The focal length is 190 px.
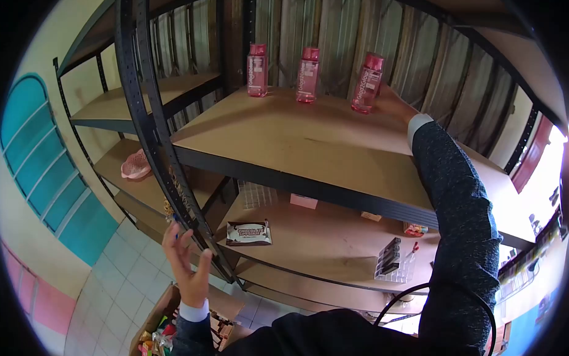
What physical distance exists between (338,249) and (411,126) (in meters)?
0.486

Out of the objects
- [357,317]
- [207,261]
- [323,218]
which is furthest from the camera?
[357,317]

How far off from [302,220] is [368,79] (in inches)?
20.74

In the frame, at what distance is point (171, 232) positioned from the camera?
0.260 metres

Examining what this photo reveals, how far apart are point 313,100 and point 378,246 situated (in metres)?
0.578

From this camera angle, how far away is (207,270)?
0.259m

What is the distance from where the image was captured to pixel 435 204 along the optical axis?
232 millimetres

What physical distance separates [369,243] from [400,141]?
428 millimetres

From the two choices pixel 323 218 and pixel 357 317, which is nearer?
pixel 323 218

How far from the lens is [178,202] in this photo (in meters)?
0.555

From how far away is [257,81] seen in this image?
497 mm

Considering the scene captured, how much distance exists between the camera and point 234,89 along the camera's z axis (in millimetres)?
646

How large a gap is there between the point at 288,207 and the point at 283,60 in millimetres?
623

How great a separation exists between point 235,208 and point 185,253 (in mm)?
429

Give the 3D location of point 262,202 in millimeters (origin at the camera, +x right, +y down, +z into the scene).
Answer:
(-90, 97, 755)

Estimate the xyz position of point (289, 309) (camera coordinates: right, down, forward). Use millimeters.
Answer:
(35, 954, 1137)

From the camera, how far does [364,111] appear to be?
43.3cm

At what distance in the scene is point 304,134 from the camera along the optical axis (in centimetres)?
37.8

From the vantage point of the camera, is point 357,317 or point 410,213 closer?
point 410,213

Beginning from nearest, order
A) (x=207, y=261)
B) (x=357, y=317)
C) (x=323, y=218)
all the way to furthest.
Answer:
(x=207, y=261)
(x=323, y=218)
(x=357, y=317)

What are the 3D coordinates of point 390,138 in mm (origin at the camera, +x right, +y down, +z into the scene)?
(254, -97, 394)

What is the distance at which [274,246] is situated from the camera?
61.9 centimetres
